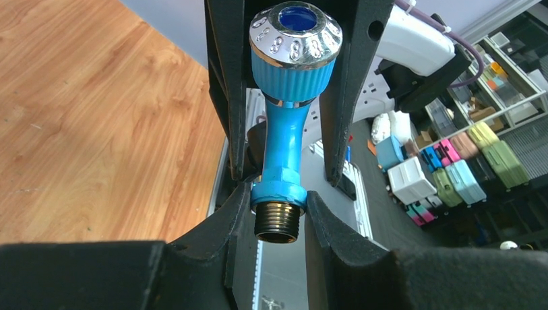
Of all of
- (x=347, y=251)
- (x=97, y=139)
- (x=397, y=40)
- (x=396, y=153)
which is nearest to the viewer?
(x=347, y=251)

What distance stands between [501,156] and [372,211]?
5.575 feet

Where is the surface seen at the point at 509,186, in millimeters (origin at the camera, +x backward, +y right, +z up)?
(-3336, 2782, -371)

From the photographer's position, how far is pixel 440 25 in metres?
0.40

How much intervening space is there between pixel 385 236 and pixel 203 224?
325.8cm

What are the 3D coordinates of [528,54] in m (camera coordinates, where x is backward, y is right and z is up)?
(-3.755, 3.386, 1.343)

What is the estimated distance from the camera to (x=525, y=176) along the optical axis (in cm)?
322.5

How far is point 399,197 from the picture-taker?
3643 mm

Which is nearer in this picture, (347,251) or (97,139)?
(347,251)

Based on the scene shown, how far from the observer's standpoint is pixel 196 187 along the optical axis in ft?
1.71

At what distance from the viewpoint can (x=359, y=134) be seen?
12.948 ft

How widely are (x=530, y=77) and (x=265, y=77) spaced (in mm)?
4753

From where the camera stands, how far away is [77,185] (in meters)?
0.38

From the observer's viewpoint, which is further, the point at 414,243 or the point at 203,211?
the point at 414,243

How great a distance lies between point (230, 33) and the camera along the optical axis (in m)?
0.13

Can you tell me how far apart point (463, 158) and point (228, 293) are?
423.6cm

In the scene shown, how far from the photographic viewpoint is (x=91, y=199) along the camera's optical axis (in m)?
0.39
